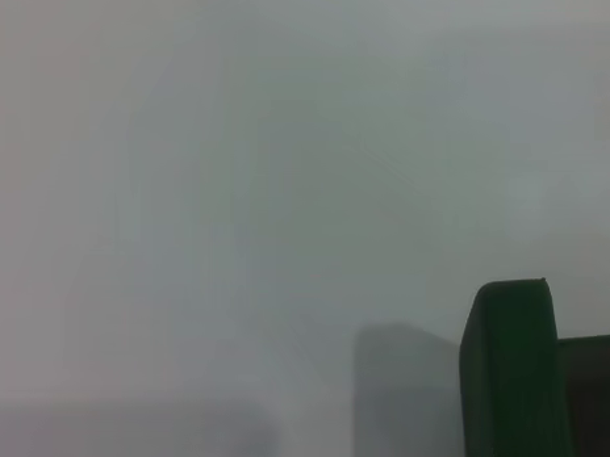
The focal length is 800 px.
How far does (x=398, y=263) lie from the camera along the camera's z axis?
498mm

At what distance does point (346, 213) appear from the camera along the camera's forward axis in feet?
1.682

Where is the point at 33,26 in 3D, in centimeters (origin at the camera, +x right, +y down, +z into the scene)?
(-19.4, -14.5, 58.1)

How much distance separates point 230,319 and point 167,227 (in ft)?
0.247

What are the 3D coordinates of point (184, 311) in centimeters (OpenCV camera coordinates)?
(-7.4, 5.2, 49.9)

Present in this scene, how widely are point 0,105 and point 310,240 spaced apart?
0.238 m

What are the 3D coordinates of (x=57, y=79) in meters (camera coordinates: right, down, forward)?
(-0.172, -0.104, 0.565)

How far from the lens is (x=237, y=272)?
1.659 feet

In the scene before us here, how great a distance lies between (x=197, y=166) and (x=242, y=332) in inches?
4.66

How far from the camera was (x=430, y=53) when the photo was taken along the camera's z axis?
1.789 feet

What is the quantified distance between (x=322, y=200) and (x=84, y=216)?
15.5cm

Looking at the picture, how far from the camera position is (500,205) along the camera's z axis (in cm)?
50.5

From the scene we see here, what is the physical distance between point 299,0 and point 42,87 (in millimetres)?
189

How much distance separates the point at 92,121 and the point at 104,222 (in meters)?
0.076

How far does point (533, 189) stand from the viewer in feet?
1.661

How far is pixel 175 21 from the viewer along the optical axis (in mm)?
574

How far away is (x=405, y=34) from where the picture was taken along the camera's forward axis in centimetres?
55.2

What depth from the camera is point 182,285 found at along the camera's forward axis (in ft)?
1.658
